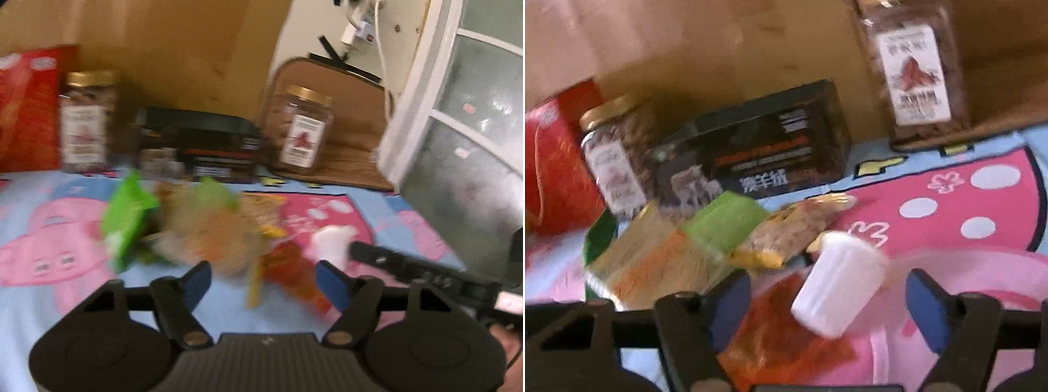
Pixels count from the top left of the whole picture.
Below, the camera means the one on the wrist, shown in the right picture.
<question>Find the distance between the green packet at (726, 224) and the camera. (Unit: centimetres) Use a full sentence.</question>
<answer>The green packet at (726, 224) has a depth from the camera of 32 centimetres.</answer>
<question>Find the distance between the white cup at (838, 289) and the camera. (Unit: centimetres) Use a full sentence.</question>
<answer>The white cup at (838, 289) has a depth from the camera of 19 centimetres.</answer>
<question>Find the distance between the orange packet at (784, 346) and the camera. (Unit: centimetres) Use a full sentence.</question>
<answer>The orange packet at (784, 346) has a depth from the camera of 19 centimetres.</answer>
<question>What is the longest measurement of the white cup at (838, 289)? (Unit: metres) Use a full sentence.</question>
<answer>The longest measurement of the white cup at (838, 289) is around 0.05 metres.</answer>
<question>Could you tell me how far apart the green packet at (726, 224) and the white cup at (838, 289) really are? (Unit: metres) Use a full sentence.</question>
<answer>The actual distance between the green packet at (726, 224) and the white cup at (838, 289) is close to 0.15 metres.</answer>
